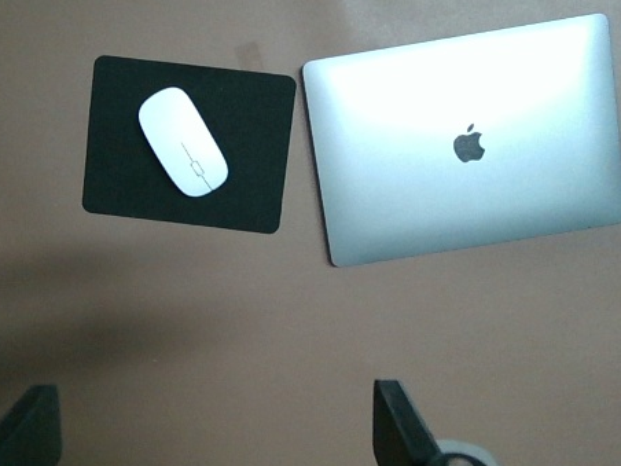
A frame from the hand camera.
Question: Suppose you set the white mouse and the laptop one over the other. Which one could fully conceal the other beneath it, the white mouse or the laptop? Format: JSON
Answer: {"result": "the laptop"}

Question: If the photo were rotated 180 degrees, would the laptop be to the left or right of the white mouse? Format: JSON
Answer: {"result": "left"}

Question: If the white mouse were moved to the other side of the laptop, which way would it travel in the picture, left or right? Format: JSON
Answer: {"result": "right"}

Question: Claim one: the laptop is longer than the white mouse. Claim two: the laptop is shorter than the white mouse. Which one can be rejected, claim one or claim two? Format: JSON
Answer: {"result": "claim two"}

